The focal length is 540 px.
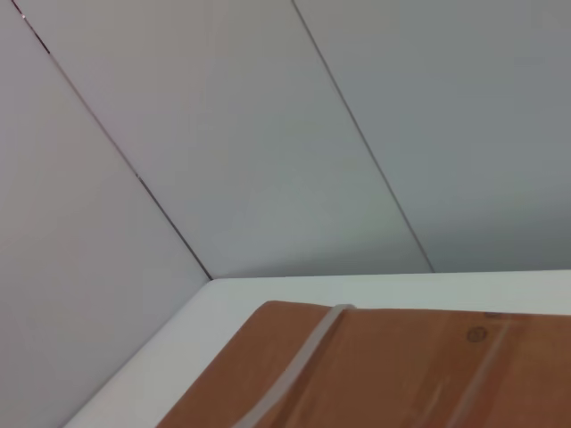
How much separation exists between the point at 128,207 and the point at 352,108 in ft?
1.652

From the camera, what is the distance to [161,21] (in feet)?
2.333

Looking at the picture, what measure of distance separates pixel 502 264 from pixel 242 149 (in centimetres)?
37.5

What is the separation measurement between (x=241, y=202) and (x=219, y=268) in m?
0.207

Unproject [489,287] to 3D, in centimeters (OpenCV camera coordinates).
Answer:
(19.2, 7.0, 52.8)

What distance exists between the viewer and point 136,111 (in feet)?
2.791

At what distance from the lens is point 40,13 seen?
832 millimetres

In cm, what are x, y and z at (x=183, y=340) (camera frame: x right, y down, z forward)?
(-17.2, 19.9, 86.5)

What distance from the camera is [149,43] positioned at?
74.5cm

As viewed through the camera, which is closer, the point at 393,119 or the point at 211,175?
the point at 393,119

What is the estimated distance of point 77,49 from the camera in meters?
0.838

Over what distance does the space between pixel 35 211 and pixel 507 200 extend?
0.692m

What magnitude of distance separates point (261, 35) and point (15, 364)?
24.12 inches

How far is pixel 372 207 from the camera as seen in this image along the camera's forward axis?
68.9cm

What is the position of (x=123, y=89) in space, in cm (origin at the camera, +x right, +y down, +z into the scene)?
(-25.8, -19.3, 83.5)

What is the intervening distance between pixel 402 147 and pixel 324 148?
11.1cm

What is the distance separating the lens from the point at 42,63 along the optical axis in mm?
864

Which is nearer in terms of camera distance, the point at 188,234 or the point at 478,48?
the point at 478,48

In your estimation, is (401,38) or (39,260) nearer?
(401,38)

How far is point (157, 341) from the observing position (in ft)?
3.004

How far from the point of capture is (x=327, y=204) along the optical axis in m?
0.733
